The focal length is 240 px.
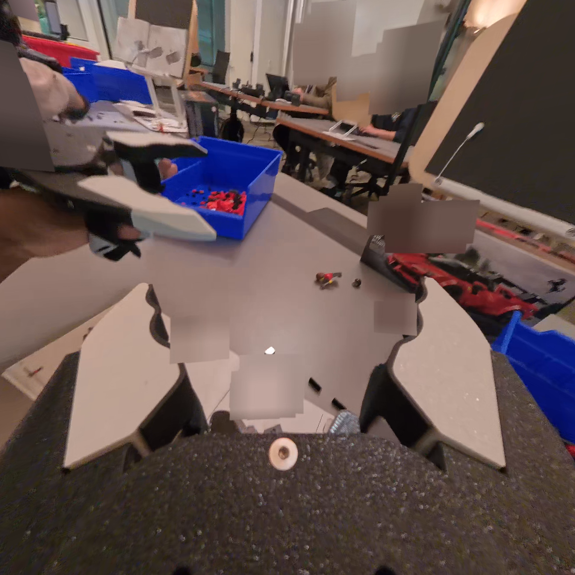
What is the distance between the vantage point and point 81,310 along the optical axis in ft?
0.950

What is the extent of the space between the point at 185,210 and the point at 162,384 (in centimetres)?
14.4

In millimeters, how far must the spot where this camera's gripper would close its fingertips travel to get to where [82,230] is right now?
198

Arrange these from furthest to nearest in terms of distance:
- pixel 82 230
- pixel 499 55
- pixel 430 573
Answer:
pixel 499 55 → pixel 82 230 → pixel 430 573

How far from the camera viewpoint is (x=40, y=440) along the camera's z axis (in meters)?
0.056

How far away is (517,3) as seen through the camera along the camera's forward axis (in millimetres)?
3728

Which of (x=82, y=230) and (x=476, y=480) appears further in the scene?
(x=82, y=230)

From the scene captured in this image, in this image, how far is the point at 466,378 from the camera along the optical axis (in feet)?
0.225

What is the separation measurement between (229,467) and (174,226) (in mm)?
164

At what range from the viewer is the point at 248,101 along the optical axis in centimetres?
232.0

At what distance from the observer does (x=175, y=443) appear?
53 mm

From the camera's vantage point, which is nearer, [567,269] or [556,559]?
[556,559]

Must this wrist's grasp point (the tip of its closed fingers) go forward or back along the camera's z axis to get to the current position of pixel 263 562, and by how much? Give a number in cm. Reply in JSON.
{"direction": "back", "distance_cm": 10.7}

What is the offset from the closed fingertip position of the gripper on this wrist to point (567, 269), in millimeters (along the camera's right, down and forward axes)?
(327, -11, 137)

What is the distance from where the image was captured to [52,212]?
0.184 m

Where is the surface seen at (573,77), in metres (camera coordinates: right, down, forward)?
(0.376, -0.275, 0.317)

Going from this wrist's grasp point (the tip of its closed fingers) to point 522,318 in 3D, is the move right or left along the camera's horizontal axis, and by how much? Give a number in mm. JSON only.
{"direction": "right", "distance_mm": 321}

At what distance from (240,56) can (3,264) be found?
6.497 metres

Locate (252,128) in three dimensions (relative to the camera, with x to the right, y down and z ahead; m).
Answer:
(-0.639, -2.856, 4.346)

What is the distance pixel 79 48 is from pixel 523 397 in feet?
6.708

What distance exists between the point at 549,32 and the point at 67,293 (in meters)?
0.721

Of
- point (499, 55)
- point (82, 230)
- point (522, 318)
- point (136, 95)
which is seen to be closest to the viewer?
point (82, 230)

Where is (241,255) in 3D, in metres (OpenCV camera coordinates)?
(-0.083, -0.058, 0.431)

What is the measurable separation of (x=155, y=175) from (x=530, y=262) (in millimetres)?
449

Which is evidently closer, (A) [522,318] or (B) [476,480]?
(B) [476,480]

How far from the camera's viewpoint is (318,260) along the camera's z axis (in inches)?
18.19

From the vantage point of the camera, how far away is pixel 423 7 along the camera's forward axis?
336.9 centimetres
